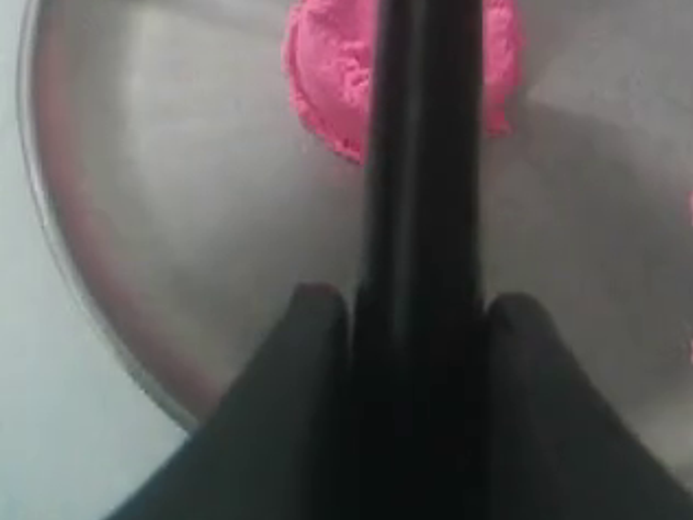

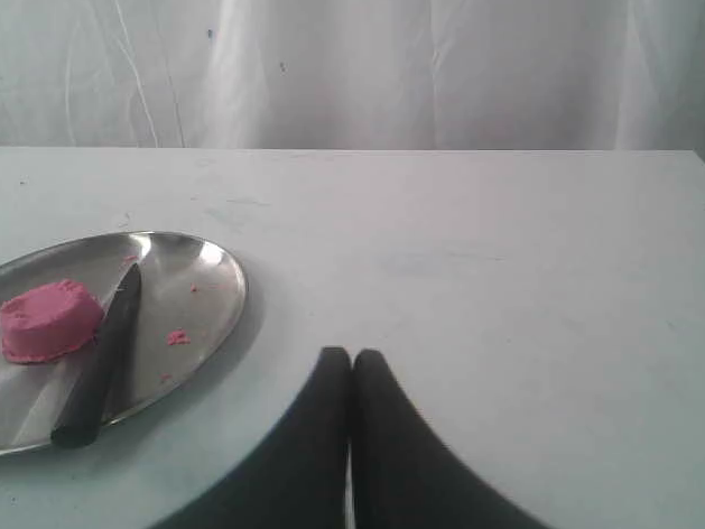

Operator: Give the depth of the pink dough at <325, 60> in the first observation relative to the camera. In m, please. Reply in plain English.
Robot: From where the picture was taken, the pink dough at <325, 60> in the first observation is about 0.317 m away.
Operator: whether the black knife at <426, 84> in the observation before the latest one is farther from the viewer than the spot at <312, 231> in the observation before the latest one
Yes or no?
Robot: No.
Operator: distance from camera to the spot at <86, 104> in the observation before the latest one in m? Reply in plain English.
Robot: The camera is separated from the spot at <86, 104> in the observation before the latest one by 0.325 m.
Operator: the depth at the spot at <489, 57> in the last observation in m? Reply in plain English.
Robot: From where the picture was taken, the spot at <489, 57> in the last observation is about 0.662 m away.
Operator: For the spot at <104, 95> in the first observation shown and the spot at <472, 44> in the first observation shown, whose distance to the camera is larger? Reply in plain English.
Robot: Of the spot at <104, 95> in the first observation shown and the spot at <472, 44> in the first observation shown, the one with the larger depth is the spot at <104, 95> in the first observation shown.
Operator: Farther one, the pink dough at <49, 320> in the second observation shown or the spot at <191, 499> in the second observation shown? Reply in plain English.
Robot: Between the pink dough at <49, 320> in the second observation shown and the spot at <191, 499> in the second observation shown, the greater distance from the camera belongs to the pink dough at <49, 320> in the second observation shown.
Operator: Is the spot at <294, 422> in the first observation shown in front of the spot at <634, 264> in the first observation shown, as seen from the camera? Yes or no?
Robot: Yes.
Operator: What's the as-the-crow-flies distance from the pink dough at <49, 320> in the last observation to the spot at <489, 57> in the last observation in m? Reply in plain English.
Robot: The segment joining the pink dough at <49, 320> in the last observation and the spot at <489, 57> in the last observation has a length of 0.546 m.
